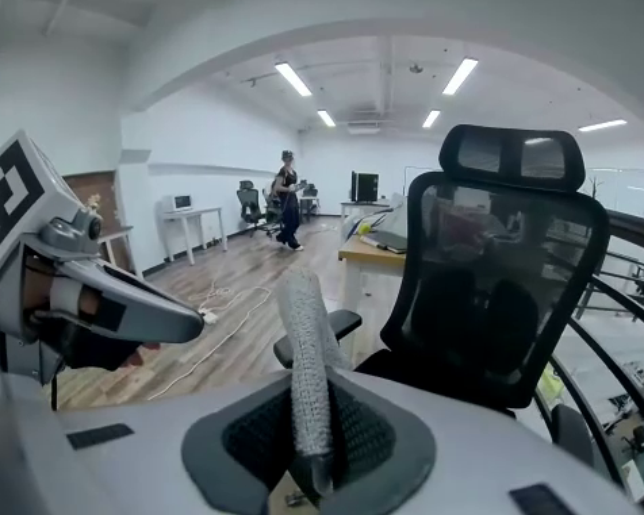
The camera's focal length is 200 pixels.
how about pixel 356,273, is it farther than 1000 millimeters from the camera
no
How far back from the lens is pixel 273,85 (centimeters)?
approx. 331.6 centimeters
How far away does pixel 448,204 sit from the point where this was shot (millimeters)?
approx. 493 millimeters
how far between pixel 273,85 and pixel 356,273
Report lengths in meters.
approx. 4.469 meters
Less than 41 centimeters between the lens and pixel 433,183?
no
